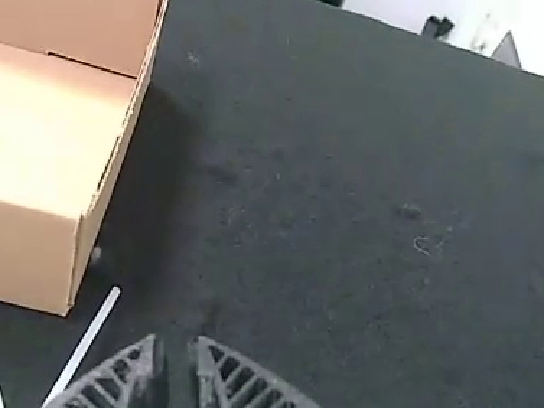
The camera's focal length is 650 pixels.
The z-distance from the camera to pixel x=165, y=54 is 32.5 cm.
The distance between the lens and pixel x=103, y=126 is 28.0 cm.
Relative to the camera, pixel x=183, y=189 sits at a depth of 26.9 cm.
